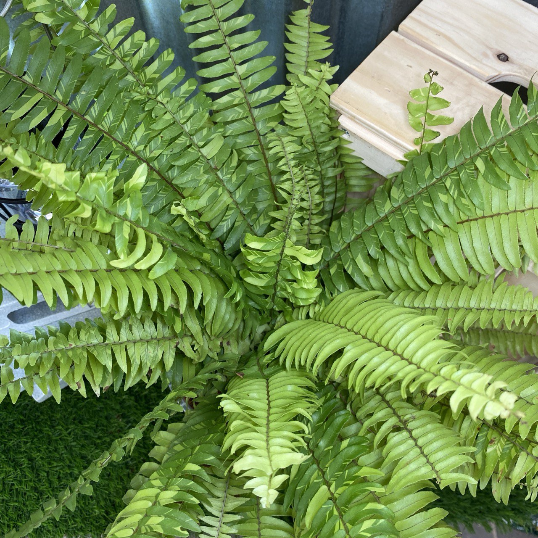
The real-world width of the fern frond at [386, 352] is close to 3 inches.
Relative to the camera, the fern frond at [386, 352] sits at a depth of 29 inches.
